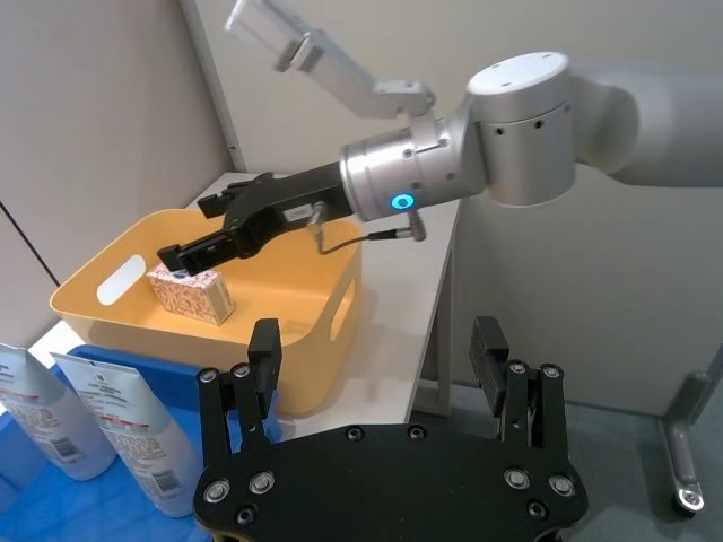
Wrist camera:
From where this photo was taken, how far away is the spot at pixel (x=548, y=104)?

It's 248 millimeters away.

From where the camera sits, does the spot at pixel (x=642, y=487) lie nearer than the spot at pixel (x=403, y=385)?

no

Give the depth of the spot at pixel (x=575, y=96) relative to the camera.

It's 270 millimeters away.

